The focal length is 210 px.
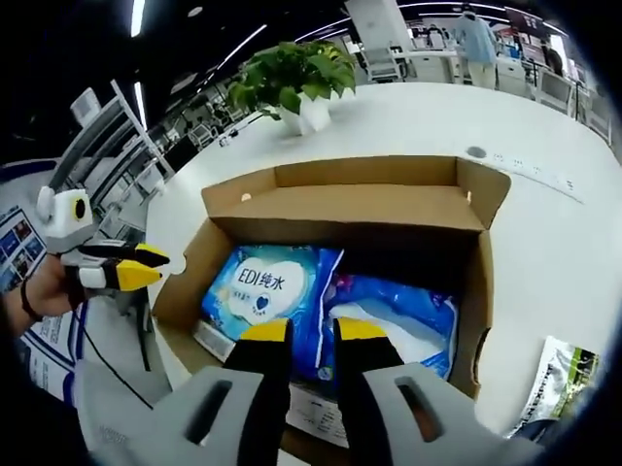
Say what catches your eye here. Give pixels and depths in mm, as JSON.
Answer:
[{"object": "blue EDI wipes pack", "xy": [267, 286], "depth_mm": 191}, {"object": "potted plant", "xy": [301, 83], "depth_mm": 411}]

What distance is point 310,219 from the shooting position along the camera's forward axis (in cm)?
16.3

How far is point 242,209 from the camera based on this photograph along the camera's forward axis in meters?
0.243

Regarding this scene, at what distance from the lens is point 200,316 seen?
22.4cm

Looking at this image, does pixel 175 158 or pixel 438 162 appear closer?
pixel 438 162

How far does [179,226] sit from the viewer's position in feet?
1.694

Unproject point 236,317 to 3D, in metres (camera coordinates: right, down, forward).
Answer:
(-0.080, 0.094, 0.194)

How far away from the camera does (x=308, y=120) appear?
1.716 feet

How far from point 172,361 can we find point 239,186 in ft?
0.992

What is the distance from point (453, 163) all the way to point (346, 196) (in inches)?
5.71

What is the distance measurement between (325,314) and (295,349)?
3.5 centimetres

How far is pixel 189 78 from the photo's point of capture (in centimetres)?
375.2

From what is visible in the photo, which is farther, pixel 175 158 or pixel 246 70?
pixel 175 158

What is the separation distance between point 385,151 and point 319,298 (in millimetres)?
308

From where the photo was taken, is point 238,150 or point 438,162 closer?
point 438,162

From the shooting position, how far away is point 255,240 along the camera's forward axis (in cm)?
23.4

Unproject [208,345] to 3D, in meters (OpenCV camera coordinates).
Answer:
(-0.117, 0.131, 0.184)

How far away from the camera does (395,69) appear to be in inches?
79.74
